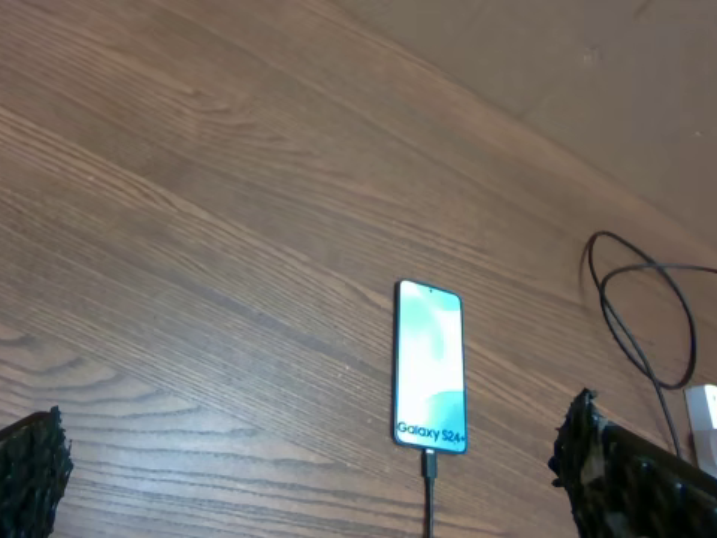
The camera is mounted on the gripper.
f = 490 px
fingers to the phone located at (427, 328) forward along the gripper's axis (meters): 0.326
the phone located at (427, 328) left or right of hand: right
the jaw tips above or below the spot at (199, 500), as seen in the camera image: above
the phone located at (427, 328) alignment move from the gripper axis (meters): right by 0.125 / down by 0.185
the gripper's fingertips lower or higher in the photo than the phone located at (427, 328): lower
